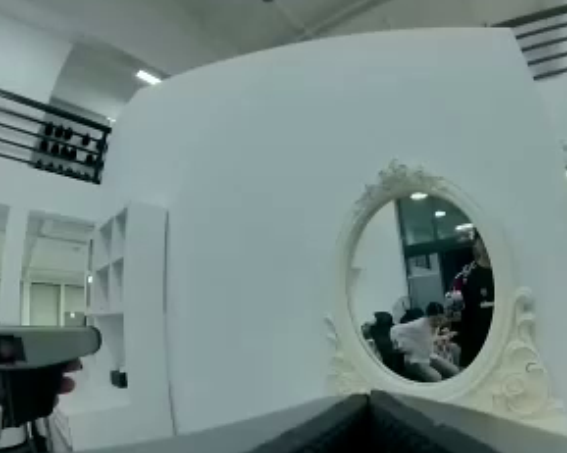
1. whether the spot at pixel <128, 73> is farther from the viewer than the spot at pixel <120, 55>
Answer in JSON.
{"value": true}
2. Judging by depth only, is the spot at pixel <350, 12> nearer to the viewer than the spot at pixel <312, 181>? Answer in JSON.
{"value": false}
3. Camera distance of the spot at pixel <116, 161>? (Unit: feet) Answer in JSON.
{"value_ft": 10.1}
